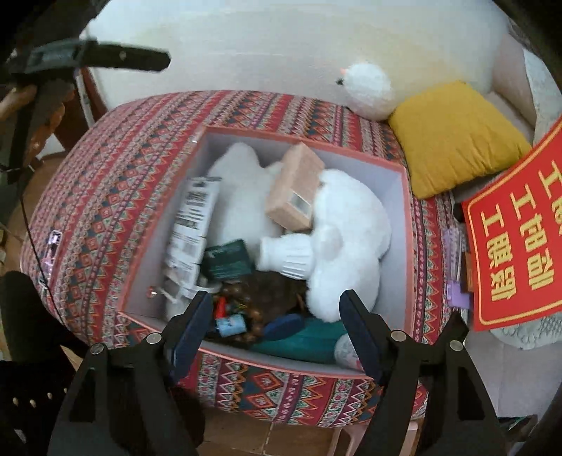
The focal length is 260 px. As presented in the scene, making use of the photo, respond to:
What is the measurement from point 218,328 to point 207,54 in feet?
2.86

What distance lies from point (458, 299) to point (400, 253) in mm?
238

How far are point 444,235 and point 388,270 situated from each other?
256mm

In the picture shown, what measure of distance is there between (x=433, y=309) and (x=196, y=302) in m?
0.45

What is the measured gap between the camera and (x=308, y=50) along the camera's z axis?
0.51 m

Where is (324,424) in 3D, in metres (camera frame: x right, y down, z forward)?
(0.068, 0.279, 0.259)

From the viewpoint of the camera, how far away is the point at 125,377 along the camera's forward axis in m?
0.05

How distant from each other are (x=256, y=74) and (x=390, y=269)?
2.472 ft

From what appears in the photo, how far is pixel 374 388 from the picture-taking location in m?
0.27

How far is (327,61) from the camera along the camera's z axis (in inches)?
20.76

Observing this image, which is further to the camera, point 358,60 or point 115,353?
point 358,60

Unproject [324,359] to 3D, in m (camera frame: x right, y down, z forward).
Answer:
(0.066, 0.172, 0.300)

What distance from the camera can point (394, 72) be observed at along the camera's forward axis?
0.47m

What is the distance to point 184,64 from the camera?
0.62 m

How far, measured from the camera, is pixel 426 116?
18.05 inches

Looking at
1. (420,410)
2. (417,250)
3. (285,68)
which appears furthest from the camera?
(285,68)

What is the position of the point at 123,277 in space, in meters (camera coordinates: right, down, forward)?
(-0.302, 0.067, 0.361)

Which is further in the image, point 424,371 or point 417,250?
point 417,250

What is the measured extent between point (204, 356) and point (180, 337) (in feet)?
0.97

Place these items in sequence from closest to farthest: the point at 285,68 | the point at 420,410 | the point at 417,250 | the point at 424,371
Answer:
the point at 424,371
the point at 420,410
the point at 417,250
the point at 285,68

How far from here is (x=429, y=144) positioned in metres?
0.44

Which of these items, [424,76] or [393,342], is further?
[424,76]

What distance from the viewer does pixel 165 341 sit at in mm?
63
